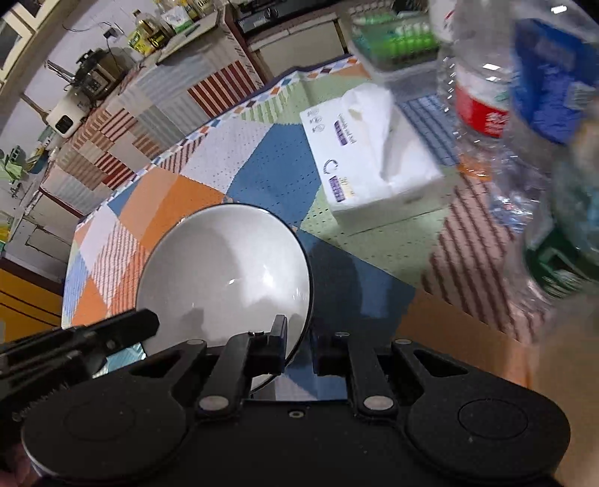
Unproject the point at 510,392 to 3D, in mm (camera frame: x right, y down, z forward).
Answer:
(55, 34, 49)

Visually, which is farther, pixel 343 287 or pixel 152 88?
pixel 152 88

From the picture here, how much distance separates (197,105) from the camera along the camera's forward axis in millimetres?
1038

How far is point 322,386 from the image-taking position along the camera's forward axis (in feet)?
0.69

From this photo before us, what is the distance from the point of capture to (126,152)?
3.691ft

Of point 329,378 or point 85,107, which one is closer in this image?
point 329,378

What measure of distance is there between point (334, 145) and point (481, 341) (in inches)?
8.28

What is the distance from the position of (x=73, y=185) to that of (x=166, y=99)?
0.77 metres

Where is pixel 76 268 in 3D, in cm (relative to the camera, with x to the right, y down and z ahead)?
(-45.4, 1.7, 45.2)

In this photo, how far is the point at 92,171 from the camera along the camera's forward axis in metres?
1.14

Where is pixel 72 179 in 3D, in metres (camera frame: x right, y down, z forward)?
(-1.217, -0.437, 1.127)

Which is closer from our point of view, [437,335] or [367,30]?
[437,335]

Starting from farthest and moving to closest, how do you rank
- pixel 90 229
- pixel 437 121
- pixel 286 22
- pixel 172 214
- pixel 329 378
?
1. pixel 286 22
2. pixel 90 229
3. pixel 172 214
4. pixel 437 121
5. pixel 329 378

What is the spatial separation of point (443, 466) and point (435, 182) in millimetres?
206

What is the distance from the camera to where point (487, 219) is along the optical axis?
0.670 feet

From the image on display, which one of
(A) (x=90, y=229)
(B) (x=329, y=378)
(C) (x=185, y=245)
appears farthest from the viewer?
(A) (x=90, y=229)

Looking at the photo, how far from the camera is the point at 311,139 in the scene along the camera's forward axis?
26.5 centimetres

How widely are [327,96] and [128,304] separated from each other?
0.41 meters

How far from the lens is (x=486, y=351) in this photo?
0.17 meters

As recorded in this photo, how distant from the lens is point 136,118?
3.242ft

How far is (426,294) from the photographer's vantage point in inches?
8.06

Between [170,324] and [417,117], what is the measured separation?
0.33 metres

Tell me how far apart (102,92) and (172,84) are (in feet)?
1.58
